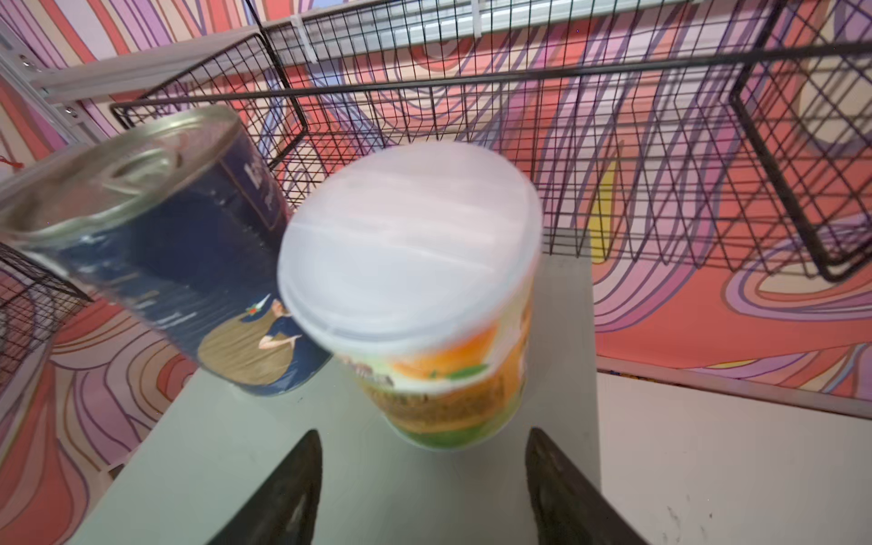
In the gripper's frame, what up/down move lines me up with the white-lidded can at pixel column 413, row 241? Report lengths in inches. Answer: up 2.3
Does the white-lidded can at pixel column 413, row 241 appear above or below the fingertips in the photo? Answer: above
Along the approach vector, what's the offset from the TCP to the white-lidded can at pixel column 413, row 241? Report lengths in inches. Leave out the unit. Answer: 0.5
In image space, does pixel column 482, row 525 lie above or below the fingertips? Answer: below
